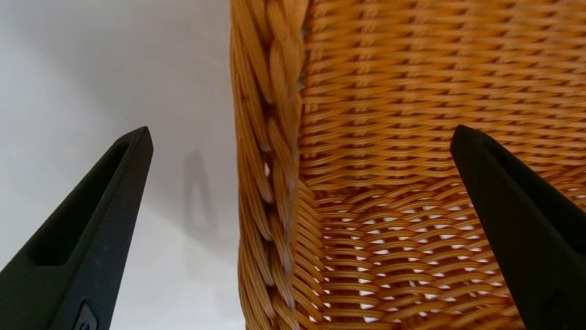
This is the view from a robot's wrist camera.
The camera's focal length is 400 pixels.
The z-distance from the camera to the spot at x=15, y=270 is 0.07 metres.
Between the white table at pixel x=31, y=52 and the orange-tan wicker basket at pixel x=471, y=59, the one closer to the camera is the white table.
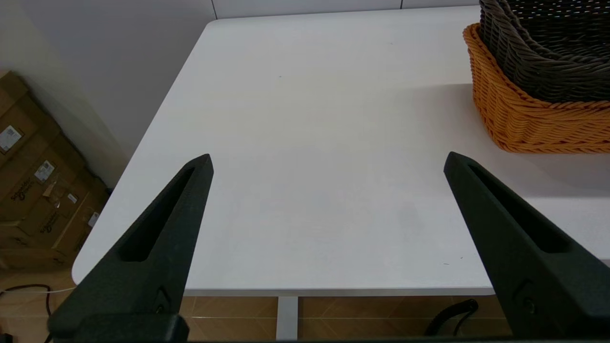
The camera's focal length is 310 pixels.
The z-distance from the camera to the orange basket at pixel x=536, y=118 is 0.32 metres.
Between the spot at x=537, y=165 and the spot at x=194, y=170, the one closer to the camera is the spot at x=194, y=170.
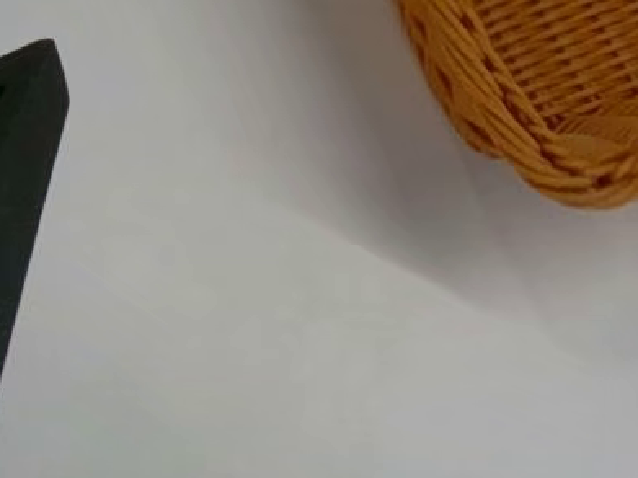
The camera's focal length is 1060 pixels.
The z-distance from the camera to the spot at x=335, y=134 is 0.41 metres.
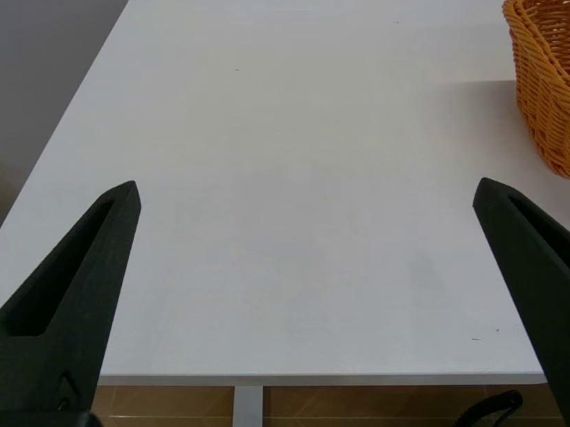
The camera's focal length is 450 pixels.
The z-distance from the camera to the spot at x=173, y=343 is 0.29 metres.
